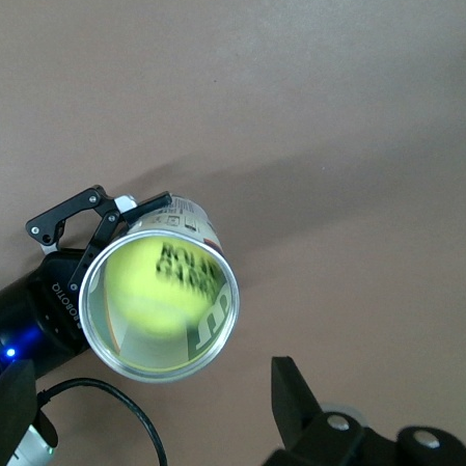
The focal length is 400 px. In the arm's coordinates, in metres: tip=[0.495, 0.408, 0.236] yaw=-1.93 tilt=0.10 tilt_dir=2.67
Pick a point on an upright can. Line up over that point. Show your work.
Upright can: pixel (161, 300)
Spot straight below the gripper: (160, 309)
Offset right in the image: about 0.000 m
Offset up in the image: about 0.005 m
Image right, in the arm's axes = (cos(yaw), sin(yaw)) = (cos(-1.93), sin(-1.93)) = (-0.352, -0.936)
Image up, in the arm's axes = (-sin(yaw), cos(yaw)) = (0.936, -0.352)
Move = offset right * image right + offset up * image up = 0.000 * (-0.352, -0.936) + 0.005 * (0.936, -0.352) = (0.005, -0.002) m
Goal = tip + move = (0.495, 0.408) + (0.005, -0.002) = (0.500, 0.406) m
Distance to move = sqrt(0.005^2 + (-0.002)^2) = 0.005 m
Lined up before moving (within 0.02 m)? 0.005 < 0.02, so yes
